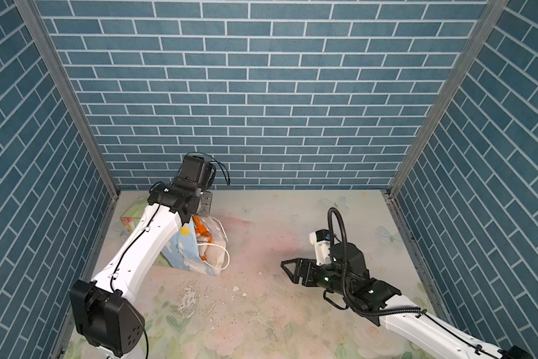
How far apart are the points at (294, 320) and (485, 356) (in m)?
0.510
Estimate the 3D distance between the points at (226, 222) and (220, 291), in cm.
30.1
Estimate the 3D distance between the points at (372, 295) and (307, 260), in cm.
17.4
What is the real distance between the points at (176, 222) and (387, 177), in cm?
102.4
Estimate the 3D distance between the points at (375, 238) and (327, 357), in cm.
48.9
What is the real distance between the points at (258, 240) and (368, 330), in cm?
46.6
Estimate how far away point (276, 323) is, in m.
0.884
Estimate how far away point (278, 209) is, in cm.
119.6
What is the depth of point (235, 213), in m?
1.170
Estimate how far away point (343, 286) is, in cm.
62.5
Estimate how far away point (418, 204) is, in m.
1.117
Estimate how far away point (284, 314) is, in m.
0.904
